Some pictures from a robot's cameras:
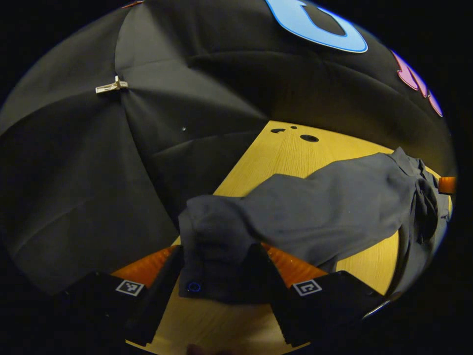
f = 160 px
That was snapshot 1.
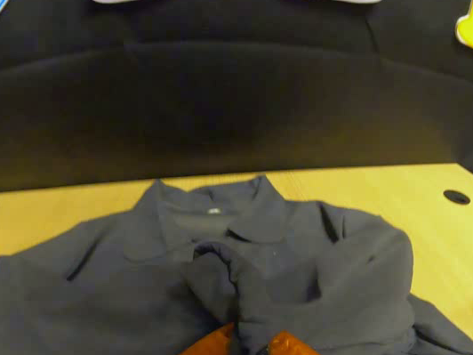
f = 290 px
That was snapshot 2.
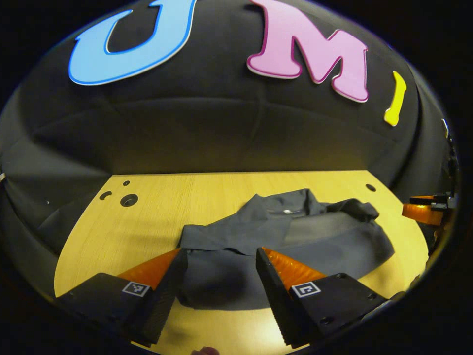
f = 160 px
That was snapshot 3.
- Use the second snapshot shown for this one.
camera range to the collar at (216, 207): 38cm.
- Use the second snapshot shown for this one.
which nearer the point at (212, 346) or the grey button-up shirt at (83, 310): The point at (212, 346).
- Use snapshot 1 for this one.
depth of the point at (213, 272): 12cm.
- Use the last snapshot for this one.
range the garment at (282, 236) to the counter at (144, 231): 28cm.
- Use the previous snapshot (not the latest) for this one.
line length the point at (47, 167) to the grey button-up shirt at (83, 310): 31cm.
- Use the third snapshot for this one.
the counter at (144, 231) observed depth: 27cm.
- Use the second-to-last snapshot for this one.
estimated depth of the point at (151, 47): 30cm.
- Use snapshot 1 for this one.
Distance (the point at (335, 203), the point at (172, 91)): 51cm.
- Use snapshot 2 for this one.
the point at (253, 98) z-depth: 37cm.
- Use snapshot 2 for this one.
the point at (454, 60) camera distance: 32cm.
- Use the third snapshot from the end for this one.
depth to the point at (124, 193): 40cm.
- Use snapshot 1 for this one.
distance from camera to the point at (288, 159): 31cm.
